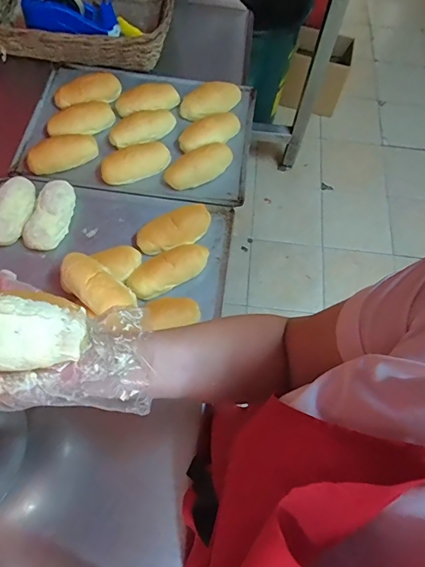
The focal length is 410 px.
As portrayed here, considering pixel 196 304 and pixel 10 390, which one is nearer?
pixel 10 390

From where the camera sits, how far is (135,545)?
561 mm

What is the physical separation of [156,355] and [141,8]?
101.8 centimetres

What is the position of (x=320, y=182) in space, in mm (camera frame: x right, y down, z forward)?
(480, -447, 1803)

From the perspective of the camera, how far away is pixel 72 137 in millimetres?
774

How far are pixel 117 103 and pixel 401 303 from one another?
30.95 inches

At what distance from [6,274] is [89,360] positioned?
116 millimetres

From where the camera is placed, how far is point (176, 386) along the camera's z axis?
15.33 inches

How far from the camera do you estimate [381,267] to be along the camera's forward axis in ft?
5.361

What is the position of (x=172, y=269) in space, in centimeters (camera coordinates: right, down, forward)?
(-6.7, -2.3, 67.4)

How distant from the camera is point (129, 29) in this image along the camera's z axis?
0.936 meters

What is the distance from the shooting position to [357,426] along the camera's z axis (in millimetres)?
241

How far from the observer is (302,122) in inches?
62.77

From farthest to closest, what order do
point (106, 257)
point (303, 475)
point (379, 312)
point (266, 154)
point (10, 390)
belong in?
point (266, 154)
point (106, 257)
point (10, 390)
point (379, 312)
point (303, 475)

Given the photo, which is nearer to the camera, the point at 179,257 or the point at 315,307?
the point at 179,257

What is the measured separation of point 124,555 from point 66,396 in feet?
1.112

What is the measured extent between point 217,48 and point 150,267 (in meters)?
0.963

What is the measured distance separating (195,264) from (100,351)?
33.5 cm

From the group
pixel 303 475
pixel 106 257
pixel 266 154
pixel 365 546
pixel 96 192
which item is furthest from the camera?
pixel 266 154

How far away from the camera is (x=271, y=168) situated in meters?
1.821

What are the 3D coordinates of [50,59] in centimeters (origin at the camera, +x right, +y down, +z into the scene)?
(-36.3, -50.1, 90.8)

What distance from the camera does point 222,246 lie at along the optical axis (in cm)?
73.6

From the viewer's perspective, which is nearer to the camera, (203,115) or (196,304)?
(196,304)
